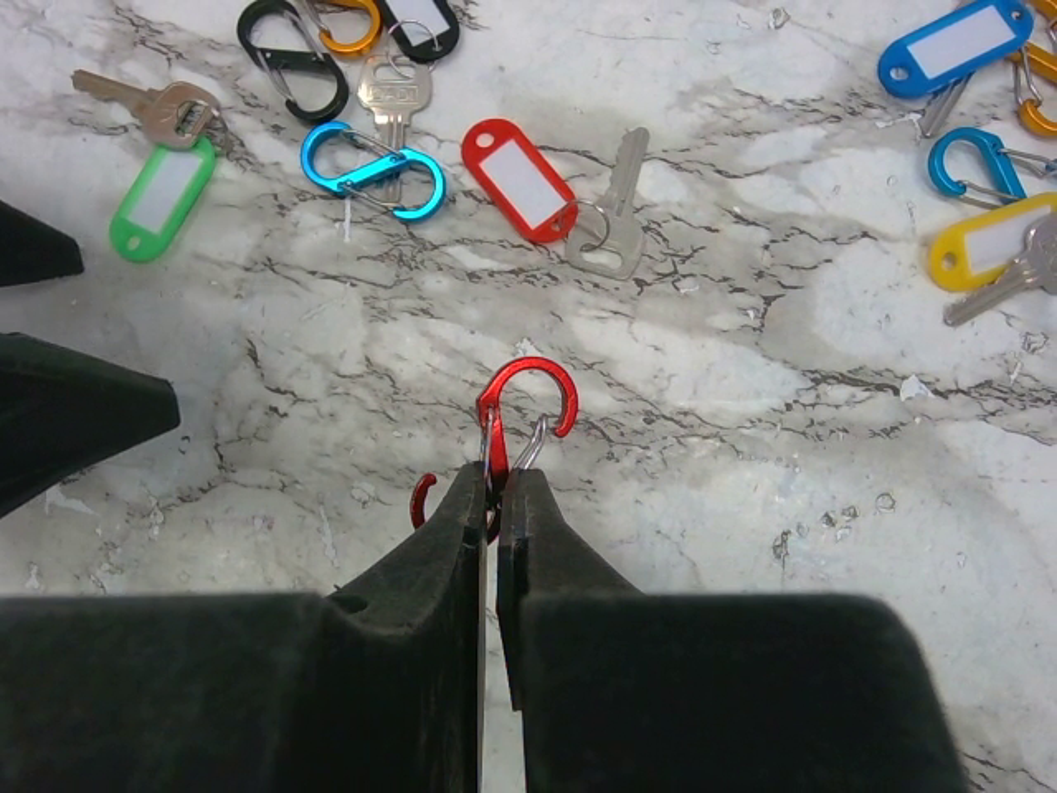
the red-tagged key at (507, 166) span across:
2.2 centimetres
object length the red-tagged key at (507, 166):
4.9 centimetres
